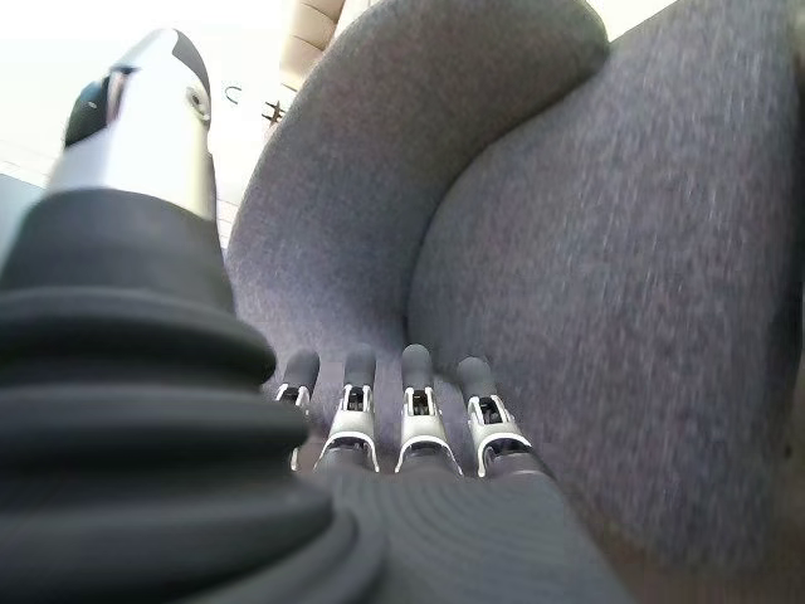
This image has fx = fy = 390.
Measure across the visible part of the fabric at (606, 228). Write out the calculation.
True span ≈ 55.4 cm
Edges: (600, 513), (610, 57)
Span in pixels = √((610 − 600)² + (513 − 57)²) = 456 px
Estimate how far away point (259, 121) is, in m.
1.804
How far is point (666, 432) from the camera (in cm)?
32.7
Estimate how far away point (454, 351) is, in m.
0.602
